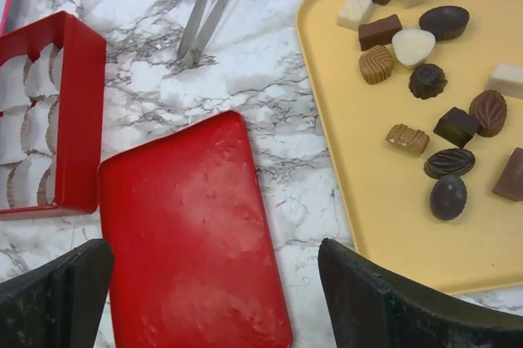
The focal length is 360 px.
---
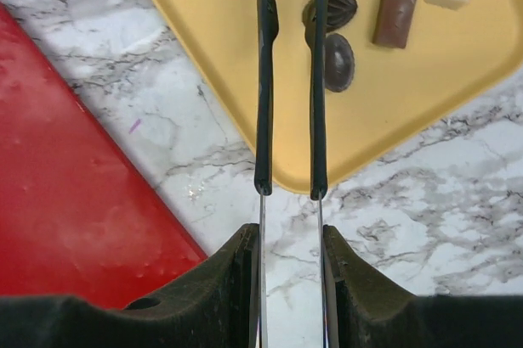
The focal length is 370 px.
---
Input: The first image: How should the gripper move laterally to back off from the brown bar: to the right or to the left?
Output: left
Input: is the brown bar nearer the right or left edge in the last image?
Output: right
